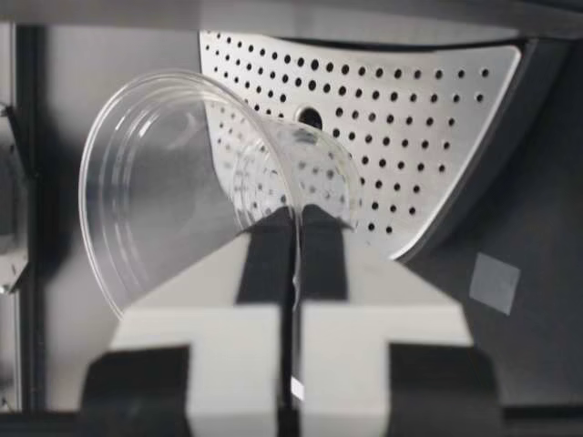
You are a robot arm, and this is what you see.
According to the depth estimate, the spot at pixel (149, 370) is 0.062m from the camera.
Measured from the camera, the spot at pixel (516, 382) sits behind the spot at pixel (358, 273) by 0.152m.
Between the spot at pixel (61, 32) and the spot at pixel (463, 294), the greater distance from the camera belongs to the spot at pixel (61, 32).
